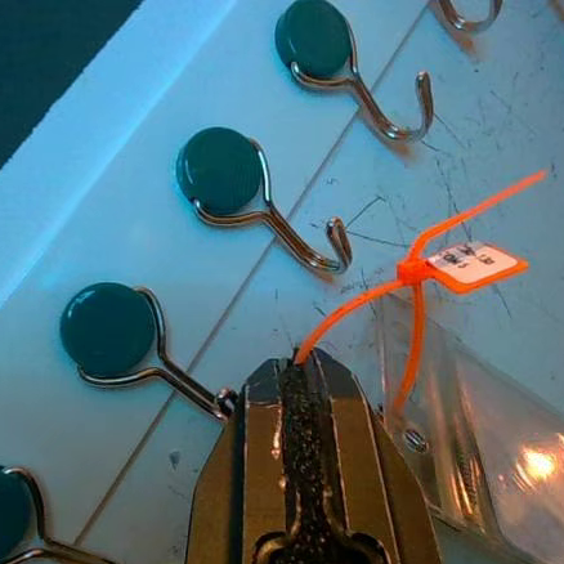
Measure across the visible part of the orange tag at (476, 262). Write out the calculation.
Real size ≈ 1.4 cm
Endpoints: (435, 278), (505, 252)
Apparent size = √((505 - 435)² + (278 - 252)²) = 75 px
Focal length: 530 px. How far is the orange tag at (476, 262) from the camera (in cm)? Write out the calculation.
Distance = focal length × real size / apparent size = 530 × 1.4 / 75 = 9.9 cm
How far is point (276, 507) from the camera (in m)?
0.068
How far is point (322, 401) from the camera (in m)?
0.083
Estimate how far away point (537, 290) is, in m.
0.148
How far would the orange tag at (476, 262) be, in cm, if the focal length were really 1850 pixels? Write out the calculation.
Distance = focal length × real size / apparent size = 1850 × 1.4 / 75 = 34.5 cm
